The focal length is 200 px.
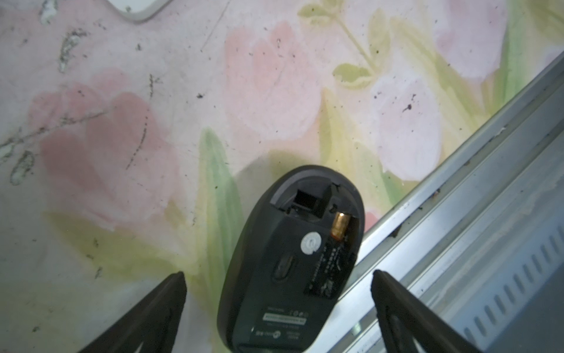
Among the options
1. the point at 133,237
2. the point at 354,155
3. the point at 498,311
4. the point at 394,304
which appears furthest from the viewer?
the point at 498,311

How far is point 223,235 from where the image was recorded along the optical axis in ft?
0.369

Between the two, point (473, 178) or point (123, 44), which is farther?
point (473, 178)

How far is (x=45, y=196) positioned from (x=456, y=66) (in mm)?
255

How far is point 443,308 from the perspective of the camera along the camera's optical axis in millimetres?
141

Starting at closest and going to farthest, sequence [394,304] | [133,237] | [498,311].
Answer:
[394,304]
[133,237]
[498,311]

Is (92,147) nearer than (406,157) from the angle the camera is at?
Yes

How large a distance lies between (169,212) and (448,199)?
7.22 inches

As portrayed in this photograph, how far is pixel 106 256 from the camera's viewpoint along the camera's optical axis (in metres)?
0.102

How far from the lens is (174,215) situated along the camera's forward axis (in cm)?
10.7

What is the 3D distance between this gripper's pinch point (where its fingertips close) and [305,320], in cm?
2.2

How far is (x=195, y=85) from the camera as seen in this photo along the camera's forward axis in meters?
0.107

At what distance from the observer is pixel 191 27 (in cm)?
10.5

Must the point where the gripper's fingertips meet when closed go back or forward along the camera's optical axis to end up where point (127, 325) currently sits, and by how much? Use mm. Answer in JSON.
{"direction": "back", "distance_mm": 30}

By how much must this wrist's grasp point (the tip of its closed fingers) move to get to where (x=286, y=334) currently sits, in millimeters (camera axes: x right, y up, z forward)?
(4, -23, 0)

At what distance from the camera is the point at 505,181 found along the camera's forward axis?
150 mm

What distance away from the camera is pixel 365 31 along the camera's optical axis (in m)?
0.125

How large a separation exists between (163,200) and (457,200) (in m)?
0.194

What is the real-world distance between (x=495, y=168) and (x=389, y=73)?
10.9cm

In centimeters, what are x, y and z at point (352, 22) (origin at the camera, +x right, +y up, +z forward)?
(4.6, 8.7, 12.3)

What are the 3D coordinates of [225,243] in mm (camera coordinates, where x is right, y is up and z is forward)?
(-30, -38, 113)

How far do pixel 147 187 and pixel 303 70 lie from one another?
10.7 centimetres

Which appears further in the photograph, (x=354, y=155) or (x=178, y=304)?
(x=354, y=155)

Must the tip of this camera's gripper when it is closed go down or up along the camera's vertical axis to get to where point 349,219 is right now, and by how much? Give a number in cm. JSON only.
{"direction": "up", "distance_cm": 2.8}

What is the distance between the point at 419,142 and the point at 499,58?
9.0cm

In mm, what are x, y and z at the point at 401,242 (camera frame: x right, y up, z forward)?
(85, -45, 135)

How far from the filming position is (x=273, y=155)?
4.58 inches
